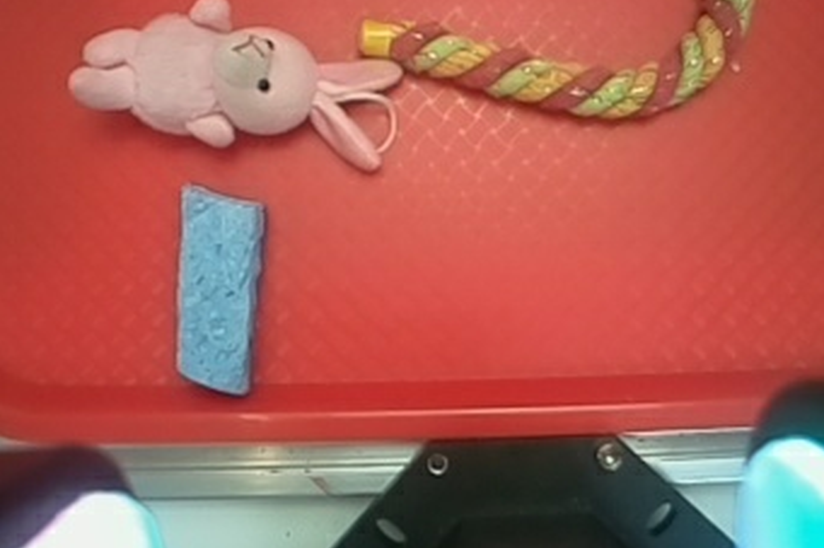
**Question:** If a marble started at the pink bunny and rolled straight toward the right edge of the photo, would it cross the photo's centre line?
**Answer:** Yes

**Question:** Looking from the bottom of the picture upward, is the pink bunny seen later than the blue sponge?
**Answer:** Yes

**Question:** Pulling the pink bunny to centre it in the picture: is the trailing edge its right or left side?
**Answer:** Left

